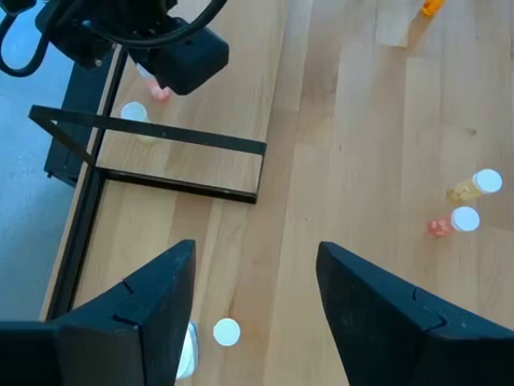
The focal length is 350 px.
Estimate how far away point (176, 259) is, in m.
0.09
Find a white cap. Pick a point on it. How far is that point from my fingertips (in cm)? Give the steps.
Where the fingertips would meet: at (258, 257), depth ≈ 11.0 cm
White cap: at (463, 216), depth ≈ 38.0 cm
Forward = object depth − fingertip depth = 38.0 − 11.0 = 27.0 cm
Right of the fingertips ≈ 25.2 cm
Down from the fingertips ≈ 0.3 cm
Total distance = √(forward² + right² + down²) = √(27.0² + 25.2² + 0.3²) = 36.9 cm
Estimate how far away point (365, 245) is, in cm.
43.4
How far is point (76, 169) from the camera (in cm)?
86.6
